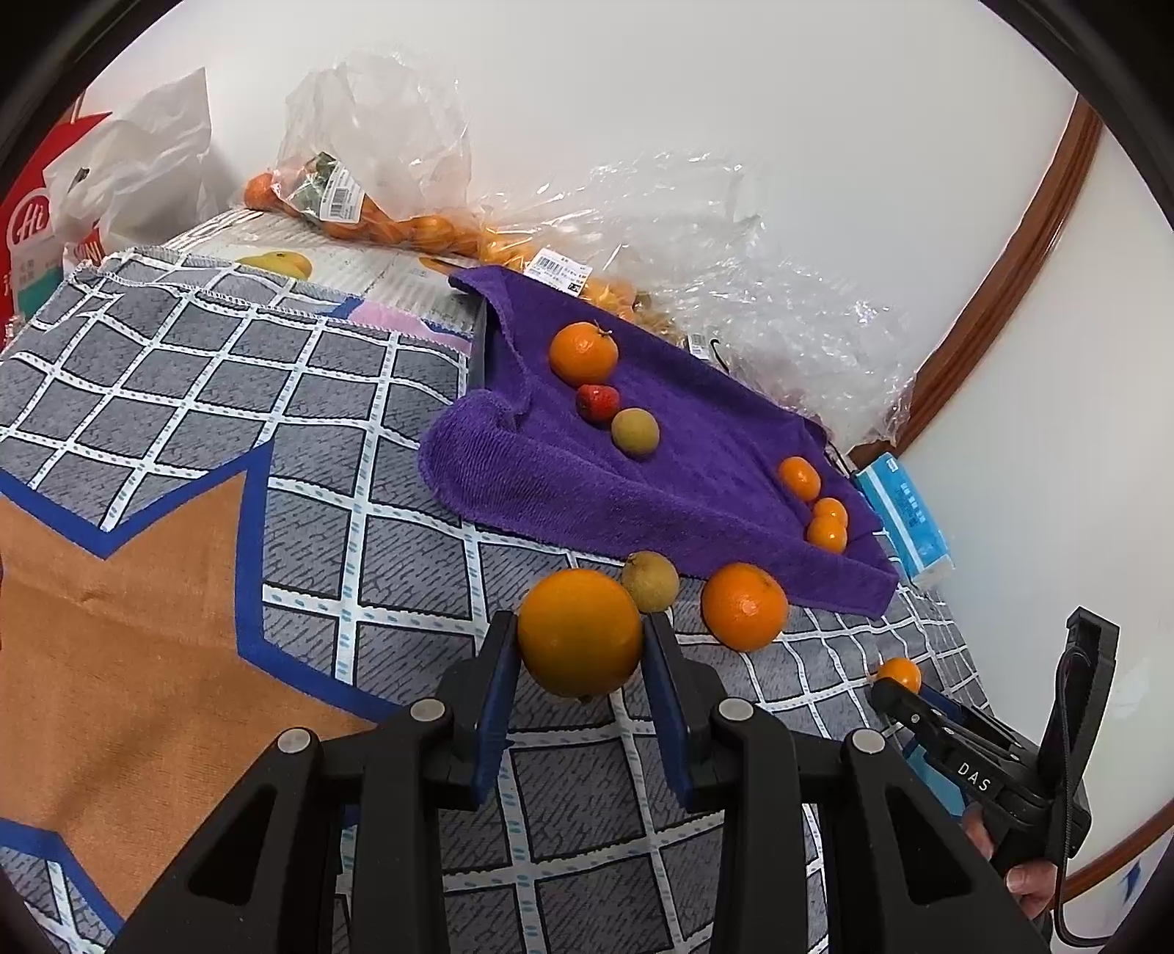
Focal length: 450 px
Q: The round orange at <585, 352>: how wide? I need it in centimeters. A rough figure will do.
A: 4
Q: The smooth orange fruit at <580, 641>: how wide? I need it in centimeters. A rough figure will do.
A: 3
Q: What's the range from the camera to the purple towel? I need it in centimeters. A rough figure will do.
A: 15
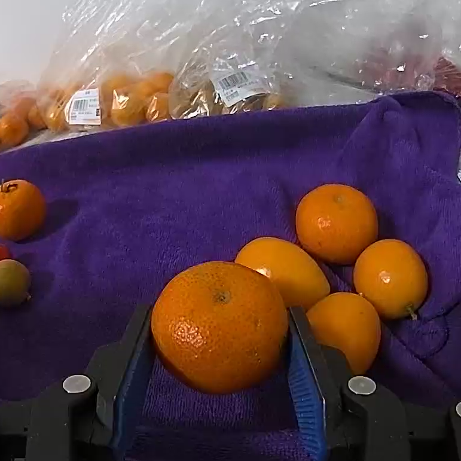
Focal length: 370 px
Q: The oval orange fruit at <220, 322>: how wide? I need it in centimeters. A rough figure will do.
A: 4
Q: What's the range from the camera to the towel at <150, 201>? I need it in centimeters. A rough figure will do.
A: 24
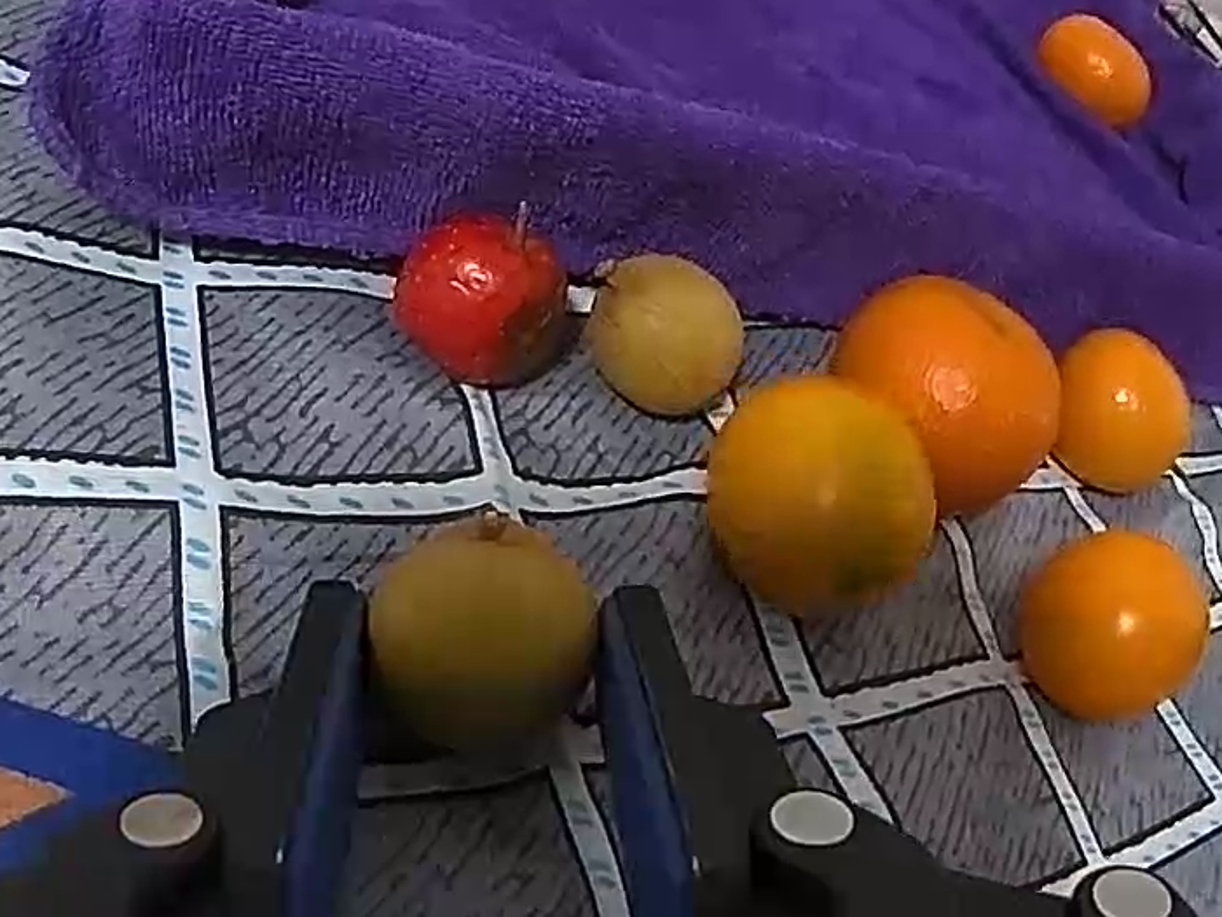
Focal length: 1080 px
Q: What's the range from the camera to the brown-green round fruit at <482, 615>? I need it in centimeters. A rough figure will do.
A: 11
